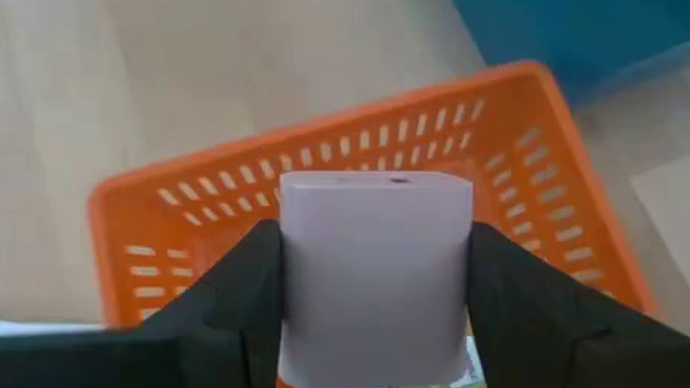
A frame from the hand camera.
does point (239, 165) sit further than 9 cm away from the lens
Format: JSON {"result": true}
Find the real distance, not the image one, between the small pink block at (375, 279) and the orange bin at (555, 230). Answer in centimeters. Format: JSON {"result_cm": 9.6}
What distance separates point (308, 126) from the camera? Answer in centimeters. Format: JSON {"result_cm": 15.1}
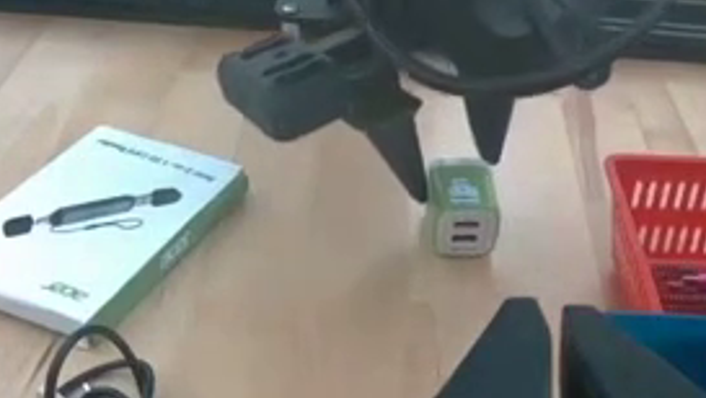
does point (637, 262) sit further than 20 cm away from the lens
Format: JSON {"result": true}
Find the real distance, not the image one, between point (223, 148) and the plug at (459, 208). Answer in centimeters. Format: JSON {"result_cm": 14.6}
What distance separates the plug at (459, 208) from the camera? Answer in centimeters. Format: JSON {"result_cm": 39.9}
